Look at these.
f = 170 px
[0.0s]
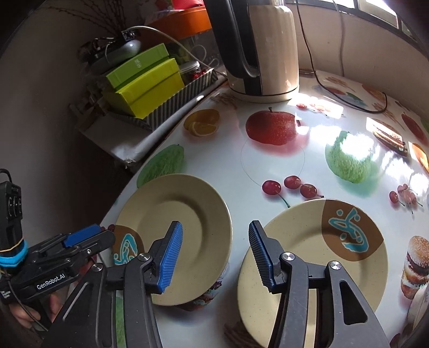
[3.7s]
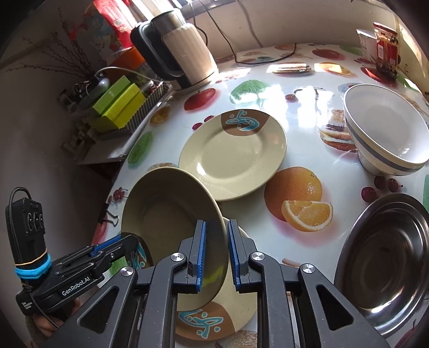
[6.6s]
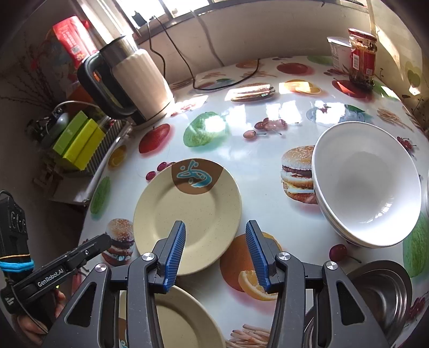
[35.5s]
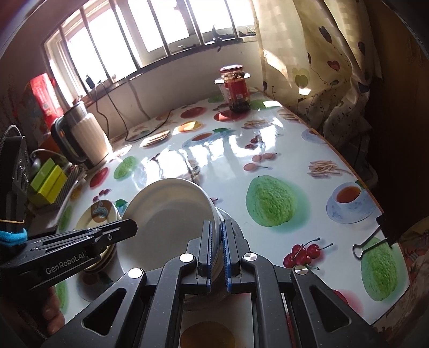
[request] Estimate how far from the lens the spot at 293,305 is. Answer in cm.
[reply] 5.0 cm.
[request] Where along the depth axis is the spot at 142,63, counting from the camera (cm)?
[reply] 52.8 cm.
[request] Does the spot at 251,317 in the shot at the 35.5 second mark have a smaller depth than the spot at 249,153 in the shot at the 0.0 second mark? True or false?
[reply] True.
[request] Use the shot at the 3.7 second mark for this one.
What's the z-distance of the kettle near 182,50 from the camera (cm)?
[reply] 29.3 cm.
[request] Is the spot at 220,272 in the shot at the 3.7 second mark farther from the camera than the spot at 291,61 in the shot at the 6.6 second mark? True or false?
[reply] False.
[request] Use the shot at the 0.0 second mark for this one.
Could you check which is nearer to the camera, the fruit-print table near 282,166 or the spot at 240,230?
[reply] The spot at 240,230.
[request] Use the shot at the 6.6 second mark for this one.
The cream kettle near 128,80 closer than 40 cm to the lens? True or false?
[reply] True.
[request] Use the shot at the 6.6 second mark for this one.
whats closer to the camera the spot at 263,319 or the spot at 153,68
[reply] The spot at 263,319.
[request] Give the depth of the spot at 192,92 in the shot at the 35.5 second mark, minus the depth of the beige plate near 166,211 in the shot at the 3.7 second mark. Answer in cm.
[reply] 43.9 cm.
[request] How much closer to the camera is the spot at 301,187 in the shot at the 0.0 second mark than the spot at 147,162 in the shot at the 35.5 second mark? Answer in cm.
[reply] 22.6 cm.
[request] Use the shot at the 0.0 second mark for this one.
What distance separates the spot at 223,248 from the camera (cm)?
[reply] 13.5 cm.
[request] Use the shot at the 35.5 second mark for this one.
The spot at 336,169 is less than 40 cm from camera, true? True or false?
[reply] True.
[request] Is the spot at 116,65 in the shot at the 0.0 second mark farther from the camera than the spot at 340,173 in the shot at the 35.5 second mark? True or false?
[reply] True.
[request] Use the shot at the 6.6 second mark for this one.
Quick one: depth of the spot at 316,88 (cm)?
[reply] 24.1 cm.
